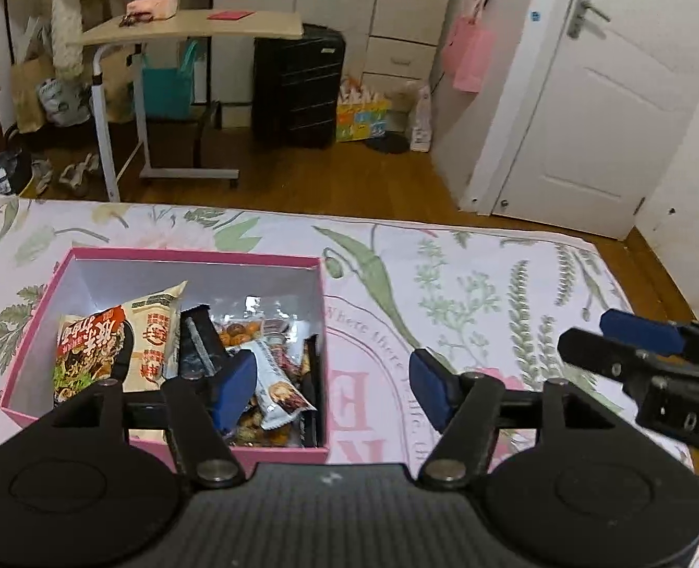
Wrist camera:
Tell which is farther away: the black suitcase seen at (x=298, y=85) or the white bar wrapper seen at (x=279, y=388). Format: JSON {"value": "black suitcase"}
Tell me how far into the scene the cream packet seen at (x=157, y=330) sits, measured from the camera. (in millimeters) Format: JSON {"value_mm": 288}
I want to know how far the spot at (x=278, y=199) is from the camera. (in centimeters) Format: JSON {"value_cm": 135.0}
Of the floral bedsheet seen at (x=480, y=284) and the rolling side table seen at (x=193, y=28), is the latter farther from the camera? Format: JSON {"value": true}
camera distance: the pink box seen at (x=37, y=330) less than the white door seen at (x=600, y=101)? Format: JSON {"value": true}
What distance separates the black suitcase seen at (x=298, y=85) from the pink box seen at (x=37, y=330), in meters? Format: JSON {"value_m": 1.405}
